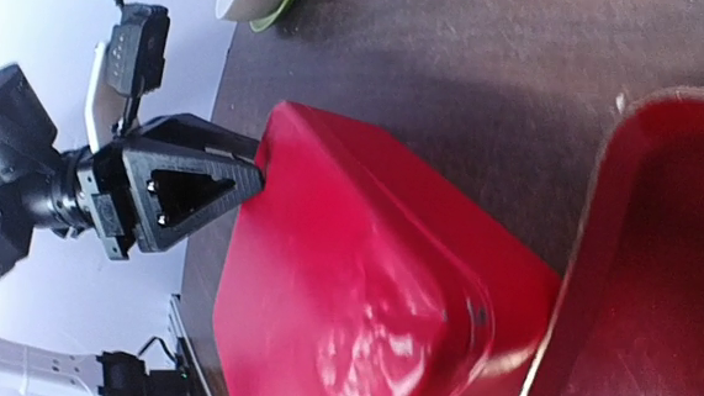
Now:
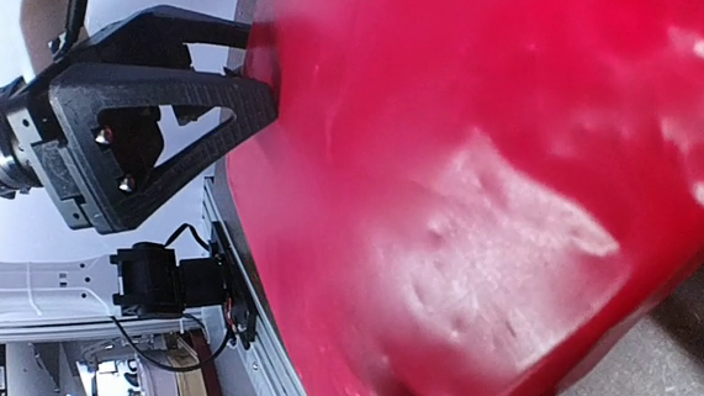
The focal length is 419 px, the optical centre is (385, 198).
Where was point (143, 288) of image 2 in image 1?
[120, 384]
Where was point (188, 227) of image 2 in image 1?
[157, 339]
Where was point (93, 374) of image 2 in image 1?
out of view
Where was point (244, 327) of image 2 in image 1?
out of view
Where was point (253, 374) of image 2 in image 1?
out of view
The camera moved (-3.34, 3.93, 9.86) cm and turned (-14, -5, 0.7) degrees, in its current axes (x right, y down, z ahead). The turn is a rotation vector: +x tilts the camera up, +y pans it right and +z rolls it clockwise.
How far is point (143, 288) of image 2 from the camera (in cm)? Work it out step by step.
Same point in image 1: (120, 384)
Lens distortion: too large to triangulate
Estimated depth ≈ 40.8 cm
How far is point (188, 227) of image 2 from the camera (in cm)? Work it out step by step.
Same point in image 1: (157, 339)
Lens distortion: too large to triangulate
Estimated depth ≈ 67.5 cm
